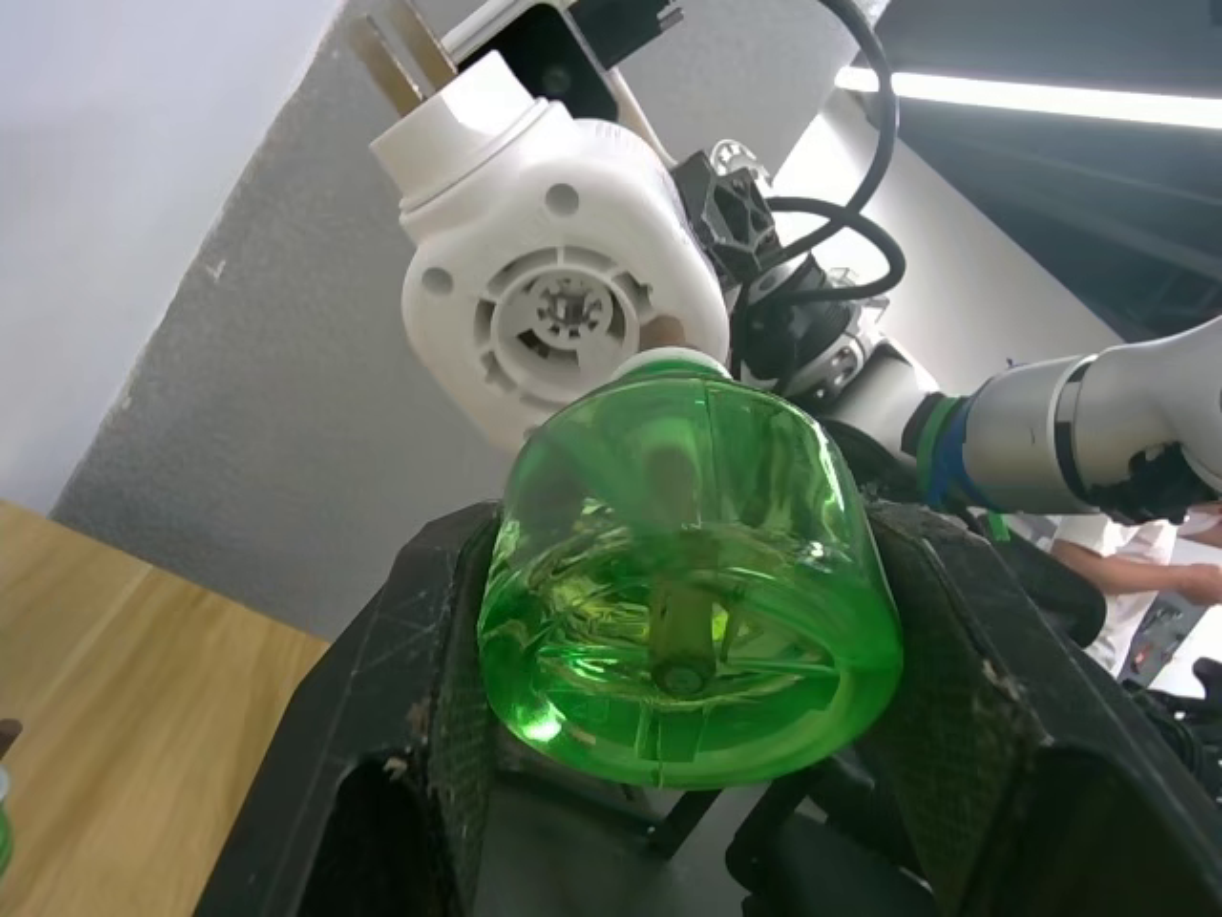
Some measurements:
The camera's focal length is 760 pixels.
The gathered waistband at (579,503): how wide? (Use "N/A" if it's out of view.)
N/A

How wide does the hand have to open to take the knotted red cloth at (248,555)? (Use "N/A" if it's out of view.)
N/A

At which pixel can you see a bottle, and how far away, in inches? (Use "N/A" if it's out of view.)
(678,574), 2.8 inches

